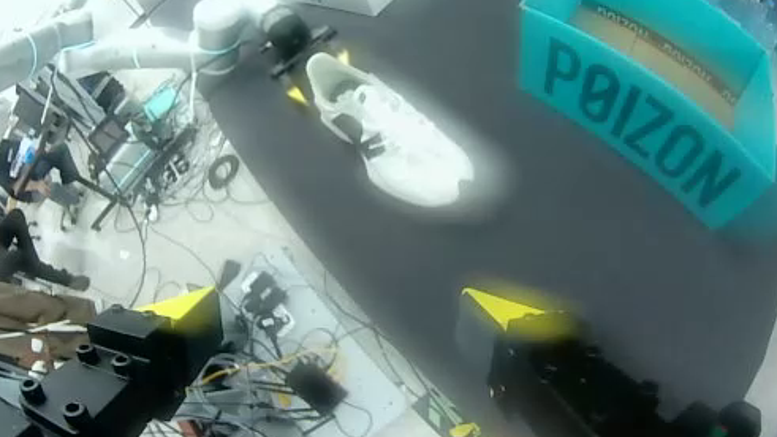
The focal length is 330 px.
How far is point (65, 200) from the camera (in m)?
2.084
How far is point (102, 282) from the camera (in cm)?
175.1
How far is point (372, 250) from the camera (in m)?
0.435
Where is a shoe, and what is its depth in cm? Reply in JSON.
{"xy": [412, 162], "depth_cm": 40.6}
